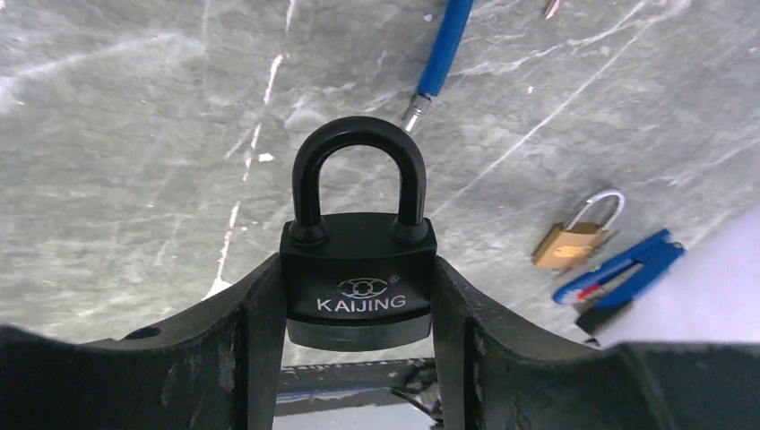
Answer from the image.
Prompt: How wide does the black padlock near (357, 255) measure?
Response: 5.3 centimetres

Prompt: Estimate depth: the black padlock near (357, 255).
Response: 12.7 centimetres

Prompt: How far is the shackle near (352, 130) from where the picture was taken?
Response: 11.4 centimetres

